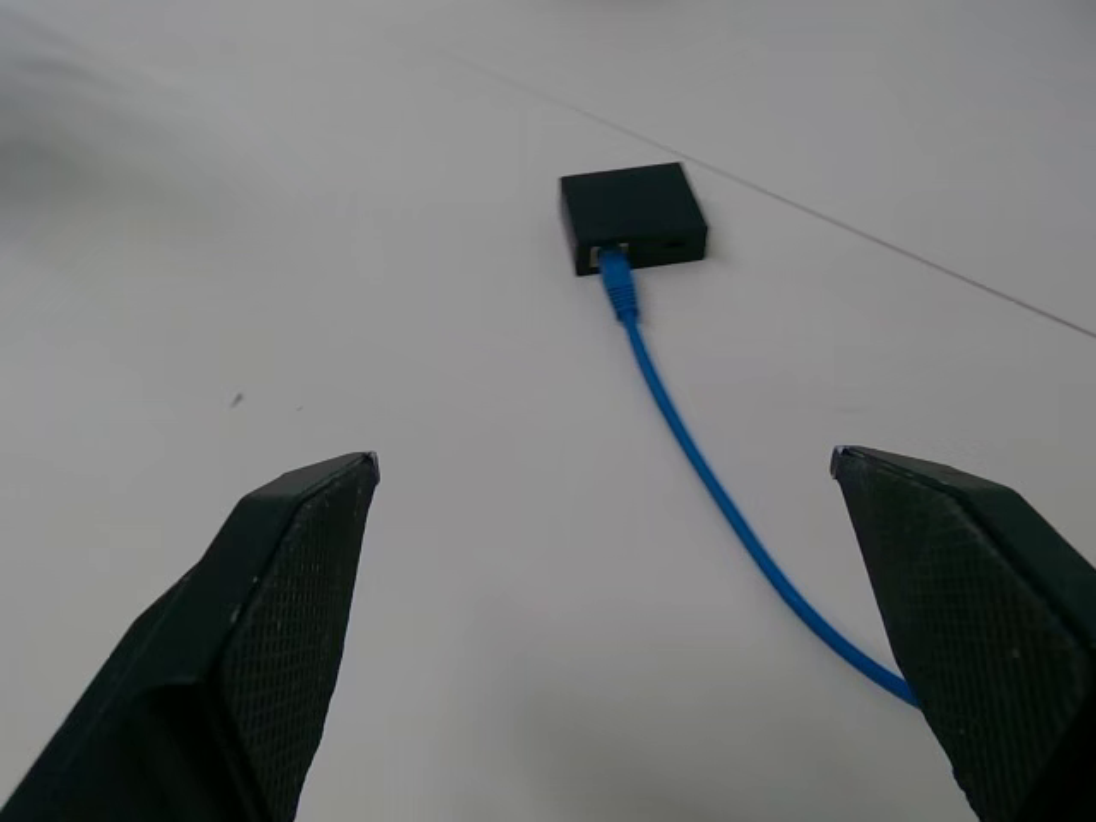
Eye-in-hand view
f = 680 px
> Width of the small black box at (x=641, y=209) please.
5.5cm
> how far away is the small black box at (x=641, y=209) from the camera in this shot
27.5cm
